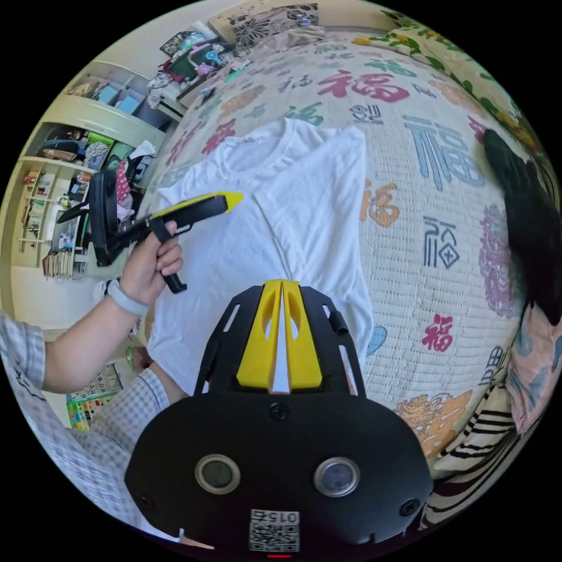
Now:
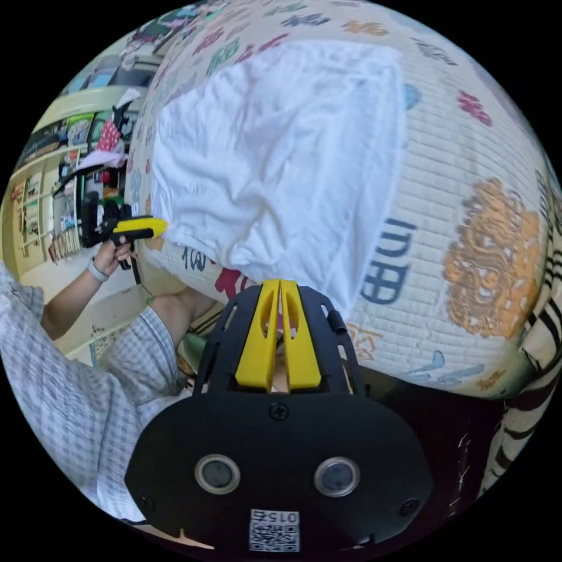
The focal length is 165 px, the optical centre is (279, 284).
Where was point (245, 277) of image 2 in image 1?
hidden
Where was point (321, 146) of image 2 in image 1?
hidden
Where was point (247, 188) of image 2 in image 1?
hidden
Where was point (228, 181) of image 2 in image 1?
hidden
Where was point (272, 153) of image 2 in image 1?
hidden
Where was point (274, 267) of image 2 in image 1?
hidden
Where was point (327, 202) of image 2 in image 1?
hidden
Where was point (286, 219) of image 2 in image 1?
hidden
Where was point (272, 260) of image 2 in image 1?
hidden
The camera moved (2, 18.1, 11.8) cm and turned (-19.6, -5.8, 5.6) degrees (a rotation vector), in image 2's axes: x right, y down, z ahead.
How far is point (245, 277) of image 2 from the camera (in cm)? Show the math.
In image 1: hidden, so can't triangulate
Depth by eye: about 24.9 cm
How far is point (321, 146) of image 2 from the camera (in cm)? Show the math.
In image 1: hidden, so can't triangulate
Depth by eye: about 12.3 cm
